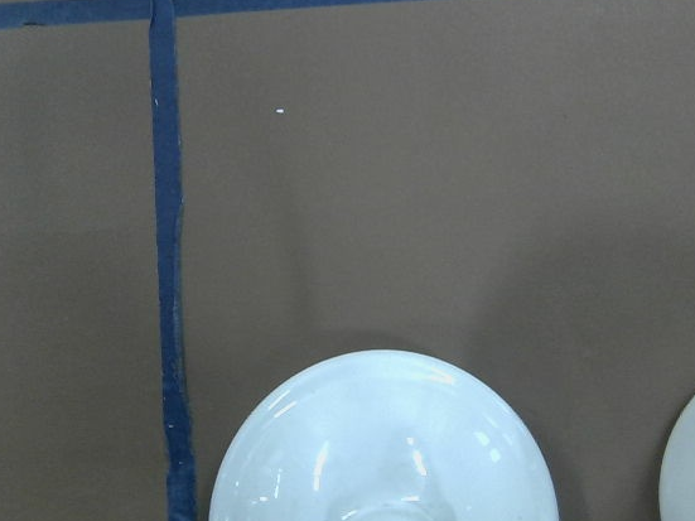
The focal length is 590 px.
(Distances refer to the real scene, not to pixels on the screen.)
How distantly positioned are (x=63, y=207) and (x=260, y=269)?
0.07 metres

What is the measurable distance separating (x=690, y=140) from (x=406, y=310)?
120 mm

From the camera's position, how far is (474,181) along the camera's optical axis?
0.21m

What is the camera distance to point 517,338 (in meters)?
0.20

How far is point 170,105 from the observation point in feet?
0.69

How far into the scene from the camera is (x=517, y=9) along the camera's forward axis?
0.21m

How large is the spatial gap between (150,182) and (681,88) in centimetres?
19.4

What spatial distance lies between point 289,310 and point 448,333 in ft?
0.18

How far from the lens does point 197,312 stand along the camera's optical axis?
0.664ft

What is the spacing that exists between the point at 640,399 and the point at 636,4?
14.3 cm

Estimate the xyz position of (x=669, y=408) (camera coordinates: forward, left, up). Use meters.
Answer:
(0.205, -0.112, -0.051)

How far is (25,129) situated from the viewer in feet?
0.68

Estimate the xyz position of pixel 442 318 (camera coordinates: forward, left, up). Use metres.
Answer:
(0.203, -0.033, -0.020)

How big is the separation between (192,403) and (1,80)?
0.13 metres

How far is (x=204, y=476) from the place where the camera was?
200mm

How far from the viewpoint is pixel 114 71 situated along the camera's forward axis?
0.21 metres

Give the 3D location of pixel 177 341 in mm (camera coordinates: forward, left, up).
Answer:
(201, 58, -28)

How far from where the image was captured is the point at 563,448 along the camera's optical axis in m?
0.20
